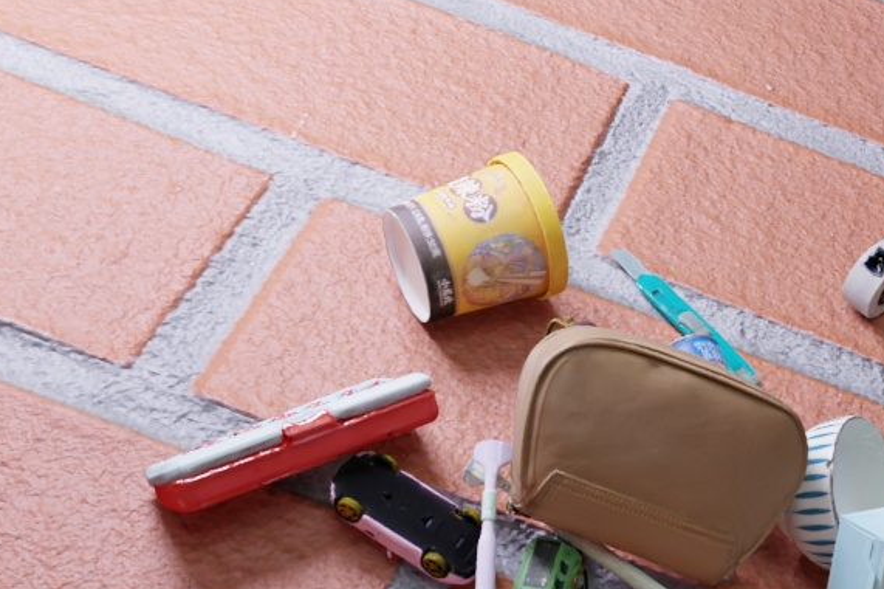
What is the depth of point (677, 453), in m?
0.94
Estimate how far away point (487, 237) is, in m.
1.06
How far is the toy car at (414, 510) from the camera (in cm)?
99.2
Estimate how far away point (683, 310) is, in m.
1.18
